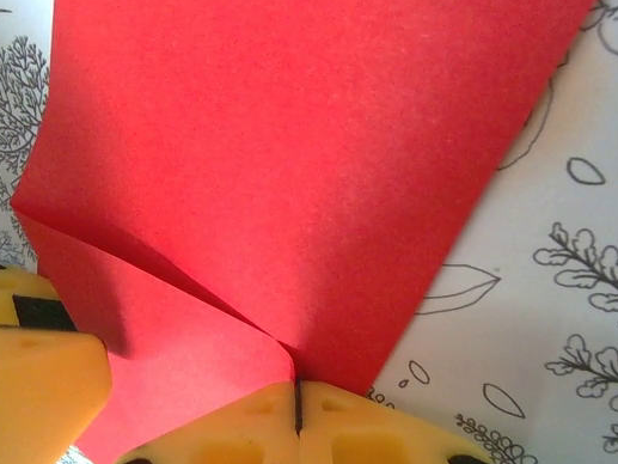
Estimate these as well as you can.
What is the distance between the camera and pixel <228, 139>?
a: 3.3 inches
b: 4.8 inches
a

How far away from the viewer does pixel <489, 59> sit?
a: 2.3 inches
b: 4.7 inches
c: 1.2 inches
a

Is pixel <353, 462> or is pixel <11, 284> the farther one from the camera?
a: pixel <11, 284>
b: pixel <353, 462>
a

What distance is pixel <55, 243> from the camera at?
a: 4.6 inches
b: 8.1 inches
a

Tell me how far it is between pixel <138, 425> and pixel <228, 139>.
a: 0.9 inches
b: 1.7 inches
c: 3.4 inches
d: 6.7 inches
c

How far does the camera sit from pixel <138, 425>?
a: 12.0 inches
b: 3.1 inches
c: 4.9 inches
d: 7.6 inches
c

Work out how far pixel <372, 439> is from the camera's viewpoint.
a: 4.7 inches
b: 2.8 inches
b

